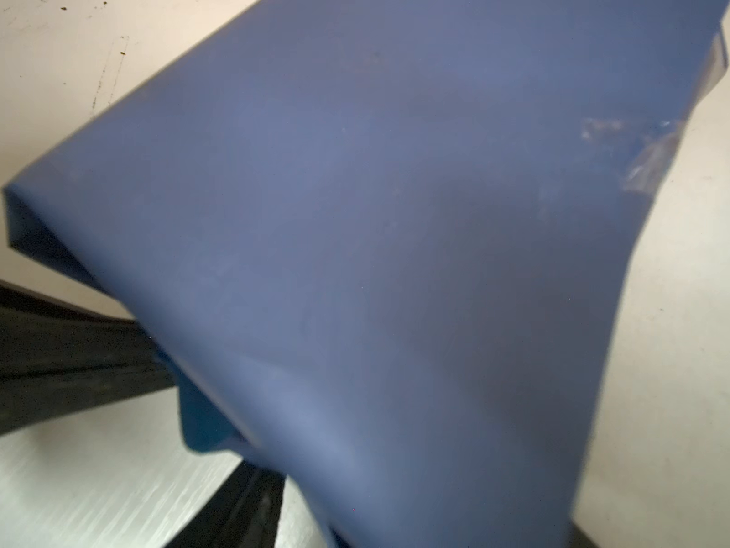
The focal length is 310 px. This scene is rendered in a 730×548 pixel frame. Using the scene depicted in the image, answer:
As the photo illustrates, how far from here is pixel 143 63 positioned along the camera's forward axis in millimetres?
228

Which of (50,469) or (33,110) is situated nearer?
(50,469)

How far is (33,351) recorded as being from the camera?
0.072 m

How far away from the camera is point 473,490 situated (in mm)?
66

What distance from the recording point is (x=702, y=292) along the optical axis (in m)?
0.120

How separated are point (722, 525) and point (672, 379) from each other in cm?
4.2

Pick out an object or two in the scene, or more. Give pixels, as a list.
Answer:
- paper (383, 238)

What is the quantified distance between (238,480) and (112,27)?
0.338m

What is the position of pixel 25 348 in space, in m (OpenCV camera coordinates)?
(-0.074, 0.015, 0.071)

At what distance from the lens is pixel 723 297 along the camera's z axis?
4.68 inches

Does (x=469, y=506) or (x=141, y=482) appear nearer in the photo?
(x=469, y=506)

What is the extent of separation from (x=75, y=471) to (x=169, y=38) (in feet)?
0.882

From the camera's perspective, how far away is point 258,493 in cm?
7.3

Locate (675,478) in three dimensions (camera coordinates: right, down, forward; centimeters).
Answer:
(10.5, 6.5, 9.9)

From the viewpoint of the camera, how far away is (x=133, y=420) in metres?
0.126

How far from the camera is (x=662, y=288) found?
123 mm

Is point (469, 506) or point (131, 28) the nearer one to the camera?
point (469, 506)

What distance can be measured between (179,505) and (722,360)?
0.207m
